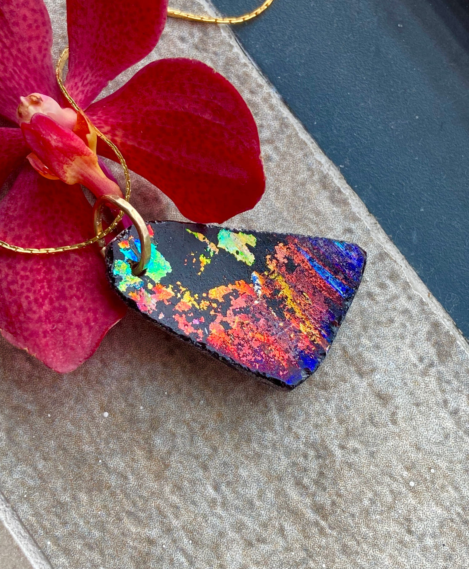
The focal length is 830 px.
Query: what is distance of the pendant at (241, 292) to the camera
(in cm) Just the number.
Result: 10.8
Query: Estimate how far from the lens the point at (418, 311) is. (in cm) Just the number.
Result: 11.8
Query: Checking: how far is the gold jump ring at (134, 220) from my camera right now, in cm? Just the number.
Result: 9.8
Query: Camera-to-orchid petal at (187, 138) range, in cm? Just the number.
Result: 10.4
